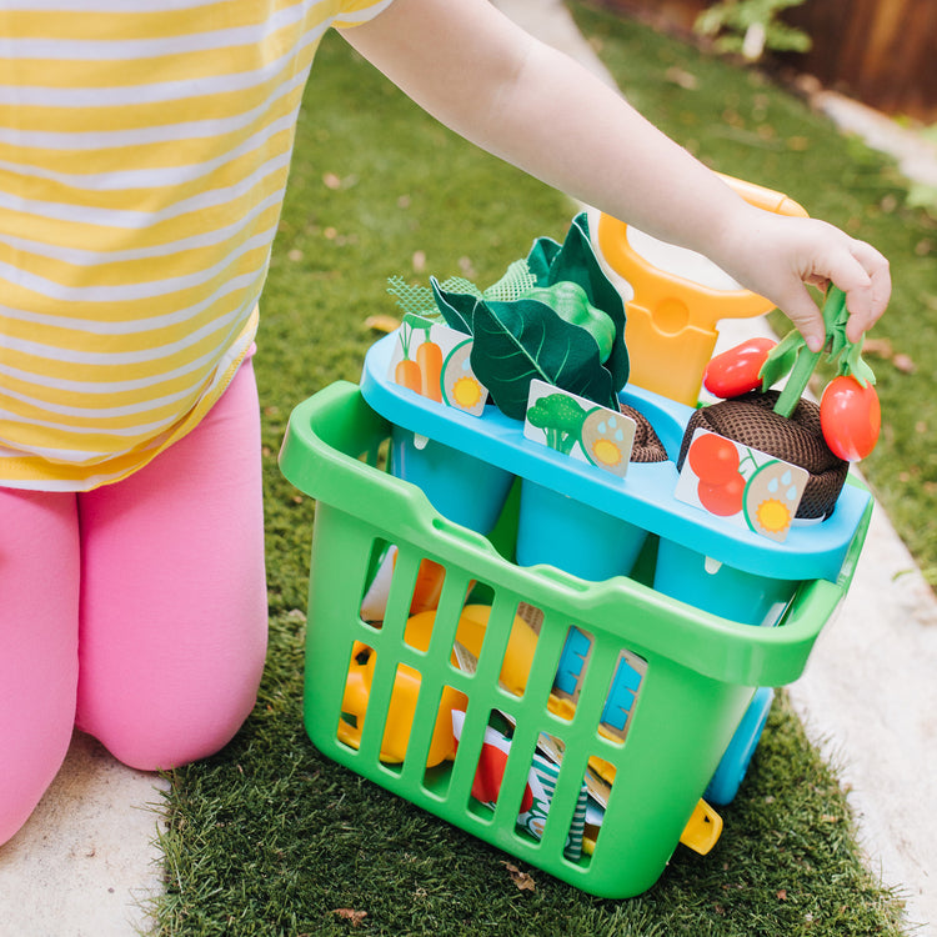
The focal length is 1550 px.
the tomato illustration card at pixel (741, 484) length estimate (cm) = 6.1
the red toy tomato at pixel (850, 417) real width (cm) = 3.2
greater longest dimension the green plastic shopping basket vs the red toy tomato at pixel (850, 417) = green plastic shopping basket
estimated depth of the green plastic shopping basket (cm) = 77.5
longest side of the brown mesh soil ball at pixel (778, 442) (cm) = 8.5
